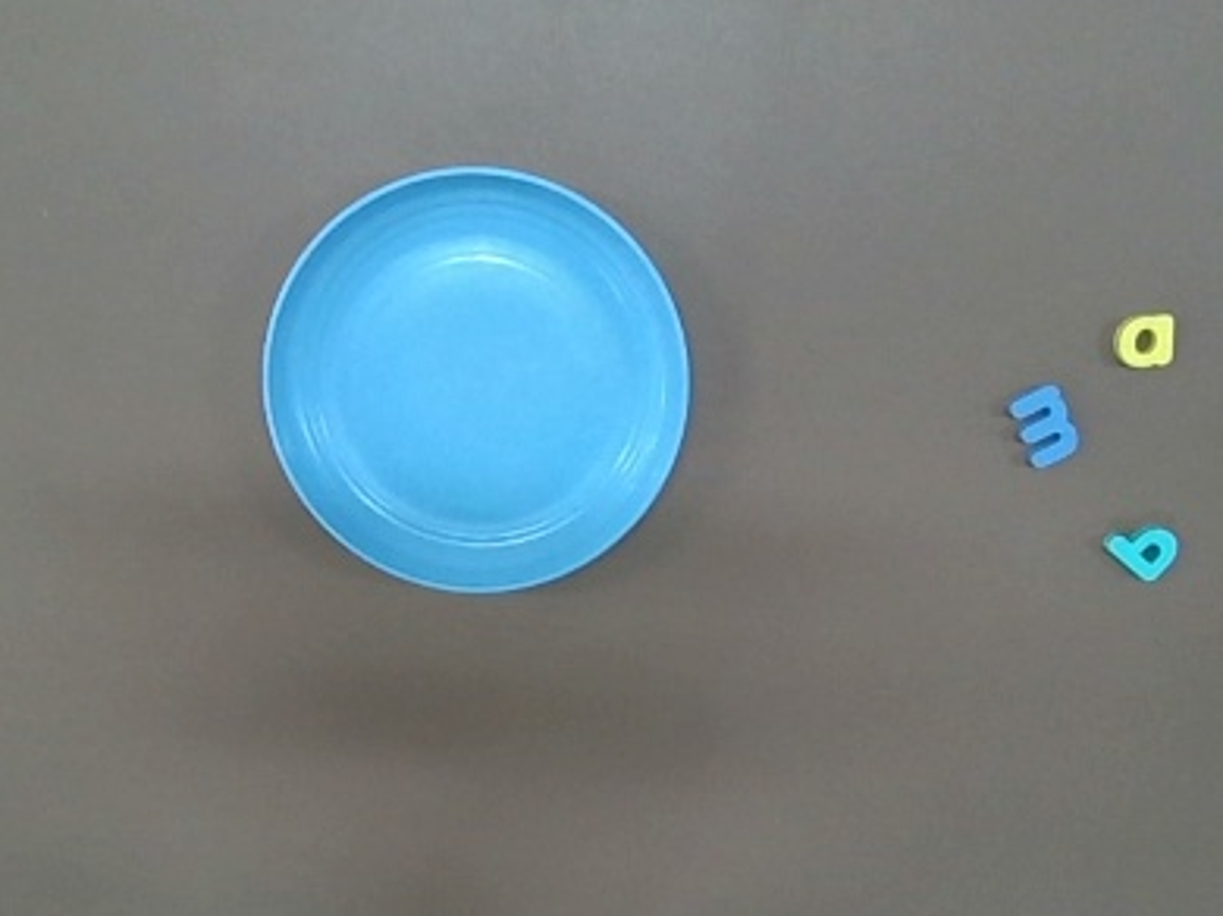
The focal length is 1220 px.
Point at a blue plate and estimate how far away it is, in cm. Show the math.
Pixel: (475, 362)
Opposite edges: (325, 229), (626, 531)
Apparent size = √((626 − 325)² + (531 − 229)²) = 426 px
Physical size ≈ 19.8 cm
Distance from the camera = focal length × physical size ÷ apparent size = 1220 × 19.8 ÷ 426 = 56.7 cm
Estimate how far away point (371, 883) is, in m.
0.667
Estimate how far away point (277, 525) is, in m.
0.612
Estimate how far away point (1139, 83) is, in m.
0.542
